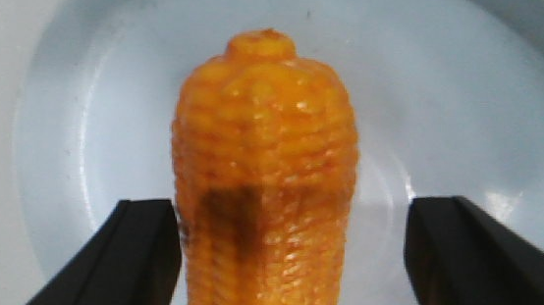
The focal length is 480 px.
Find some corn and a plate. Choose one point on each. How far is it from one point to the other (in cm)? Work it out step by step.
Corn: at (265, 136), depth ≈ 10.4 cm
Plate: at (470, 79), depth ≈ 12.8 cm
Offset in the image plane ≈ 5.5 cm
Depth offset = 12.8 - 10.4 = 2.4 cm
Total distance = √(offset in the image plane² + depth offset²) = √(5.5² + 2.4²) = 6.0 cm
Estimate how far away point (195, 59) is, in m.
0.147
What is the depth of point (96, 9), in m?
0.149
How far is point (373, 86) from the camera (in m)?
0.136
